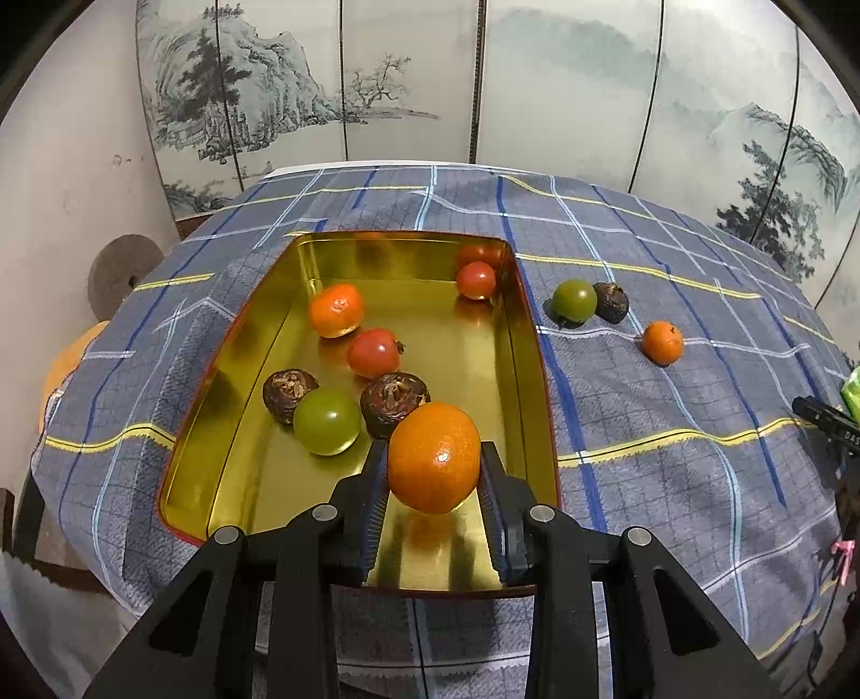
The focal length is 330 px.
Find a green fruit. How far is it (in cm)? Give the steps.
Pixel: (327, 421)
Edge pixels: (303, 397), (350, 445)
Apparent size = √((350 − 303)² + (445 − 397)²) = 67 px
Actual size ≈ 3.4 cm
Distance from the camera = focal length × actual size ÷ apparent size = 330 × 3.4 ÷ 67 = 16.7 cm
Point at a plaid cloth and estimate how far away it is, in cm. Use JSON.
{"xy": [697, 452], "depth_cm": 15.2}
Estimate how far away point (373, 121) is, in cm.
84.2
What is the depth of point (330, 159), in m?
0.995
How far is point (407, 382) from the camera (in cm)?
17.8
